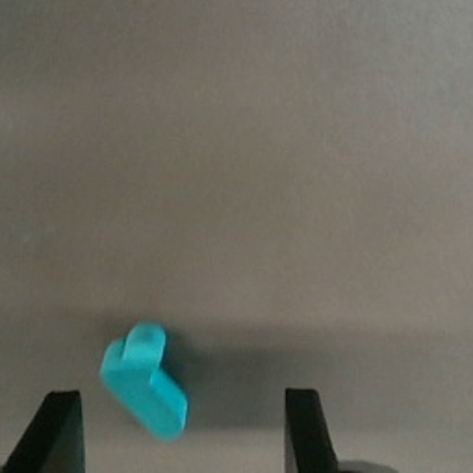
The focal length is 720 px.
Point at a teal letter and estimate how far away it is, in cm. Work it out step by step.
Location: (143, 383)
Opposite edges: (126, 334), (161, 437)
Size in pixels = √((161 − 126)² + (437 − 334)²) = 109 px
Physical size ≈ 2.7 cm
Distance = focal length × physical size ÷ size in pixels = 720 × 2.7 ÷ 109 = 17.8 cm
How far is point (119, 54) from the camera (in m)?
0.148
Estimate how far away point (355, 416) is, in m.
0.176
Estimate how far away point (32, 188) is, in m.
0.158
